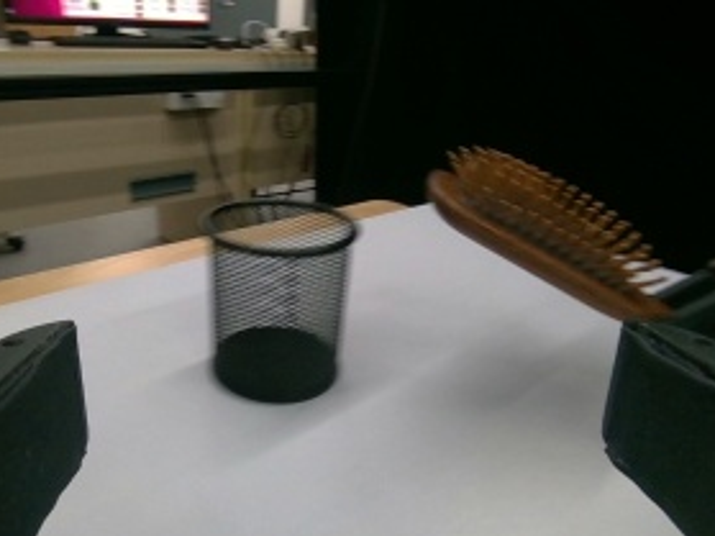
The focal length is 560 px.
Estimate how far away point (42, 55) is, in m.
1.281
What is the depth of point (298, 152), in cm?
184.7
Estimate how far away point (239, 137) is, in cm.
168.8
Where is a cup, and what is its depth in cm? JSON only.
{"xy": [278, 298], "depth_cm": 29.3}
